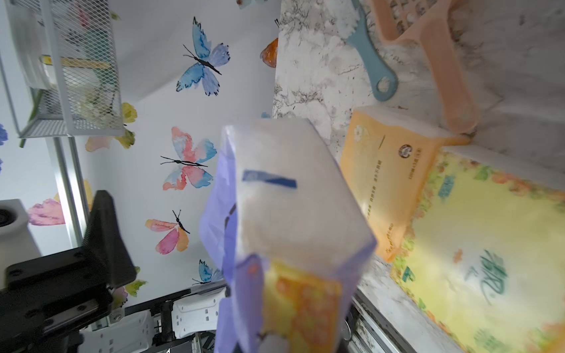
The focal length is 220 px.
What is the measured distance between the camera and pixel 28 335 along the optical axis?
0.494ft

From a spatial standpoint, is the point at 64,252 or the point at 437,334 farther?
the point at 437,334

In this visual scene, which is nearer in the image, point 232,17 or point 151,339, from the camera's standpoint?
point 151,339

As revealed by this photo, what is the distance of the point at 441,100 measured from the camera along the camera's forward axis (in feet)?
0.609

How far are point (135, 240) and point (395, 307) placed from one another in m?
0.561

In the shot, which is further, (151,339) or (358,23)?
(151,339)

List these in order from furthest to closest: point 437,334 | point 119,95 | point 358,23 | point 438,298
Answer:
1. point 119,95
2. point 358,23
3. point 437,334
4. point 438,298

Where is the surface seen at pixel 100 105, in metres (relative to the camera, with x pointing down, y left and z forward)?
(-0.087, 0.239, 0.292)

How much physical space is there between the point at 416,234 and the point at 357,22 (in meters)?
0.241

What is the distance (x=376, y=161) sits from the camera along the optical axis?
21.3 cm

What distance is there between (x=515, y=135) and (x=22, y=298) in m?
0.385

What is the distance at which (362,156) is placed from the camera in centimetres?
22.8

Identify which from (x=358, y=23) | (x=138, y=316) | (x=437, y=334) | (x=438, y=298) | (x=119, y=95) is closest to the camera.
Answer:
(x=438, y=298)

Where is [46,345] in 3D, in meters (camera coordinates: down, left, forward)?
(0.114, 0.171, 0.163)

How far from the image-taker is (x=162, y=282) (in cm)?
60.0

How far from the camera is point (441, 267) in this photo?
0.167m

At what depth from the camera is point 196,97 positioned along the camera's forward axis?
1.647 feet

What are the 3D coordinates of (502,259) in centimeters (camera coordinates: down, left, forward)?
(4.7, -13.5, 13.6)

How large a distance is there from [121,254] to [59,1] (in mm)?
270

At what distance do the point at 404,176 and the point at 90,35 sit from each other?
0.377 meters

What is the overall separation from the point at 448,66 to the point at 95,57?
0.381 m

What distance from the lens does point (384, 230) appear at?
216 millimetres

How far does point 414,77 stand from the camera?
0.735 feet
